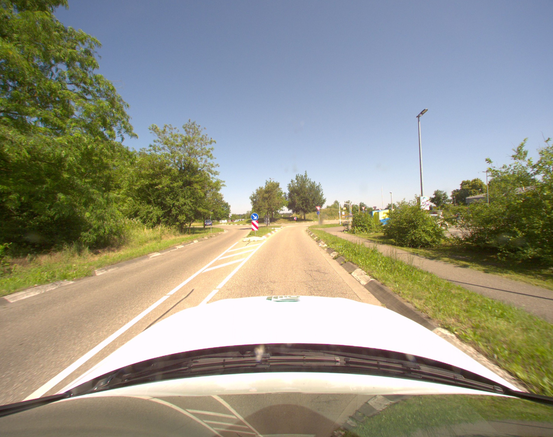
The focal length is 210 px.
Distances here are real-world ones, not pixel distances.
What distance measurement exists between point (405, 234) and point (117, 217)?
49.7 ft

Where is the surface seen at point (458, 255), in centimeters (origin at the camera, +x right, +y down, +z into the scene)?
(752, 158, 873)

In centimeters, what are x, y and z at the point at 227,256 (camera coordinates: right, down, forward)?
(-216, 159, 849)

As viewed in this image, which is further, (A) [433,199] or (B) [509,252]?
(A) [433,199]

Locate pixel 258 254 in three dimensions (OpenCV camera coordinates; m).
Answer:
(-0.91, 1.55, 8.68)

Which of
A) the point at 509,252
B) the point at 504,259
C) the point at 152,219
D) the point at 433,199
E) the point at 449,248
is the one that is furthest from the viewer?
the point at 433,199

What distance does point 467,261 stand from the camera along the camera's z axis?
7646 millimetres

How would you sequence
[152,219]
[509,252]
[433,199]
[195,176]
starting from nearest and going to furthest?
[509,252] < [152,219] < [195,176] < [433,199]

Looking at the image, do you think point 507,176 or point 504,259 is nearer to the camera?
point 507,176

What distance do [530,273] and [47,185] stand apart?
17.0 meters

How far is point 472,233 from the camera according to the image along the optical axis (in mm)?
9614

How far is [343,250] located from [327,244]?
112 inches

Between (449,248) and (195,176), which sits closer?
(449,248)

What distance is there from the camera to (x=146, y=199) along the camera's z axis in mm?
20702

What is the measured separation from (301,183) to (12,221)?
4319cm

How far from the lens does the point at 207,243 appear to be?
1468cm

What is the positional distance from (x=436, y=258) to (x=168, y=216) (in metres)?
22.2

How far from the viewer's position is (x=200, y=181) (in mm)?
24333

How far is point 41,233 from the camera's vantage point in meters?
10.2

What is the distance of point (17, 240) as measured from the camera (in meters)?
9.54

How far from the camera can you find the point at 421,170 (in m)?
13.2

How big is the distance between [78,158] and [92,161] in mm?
1848

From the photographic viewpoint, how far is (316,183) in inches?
1852
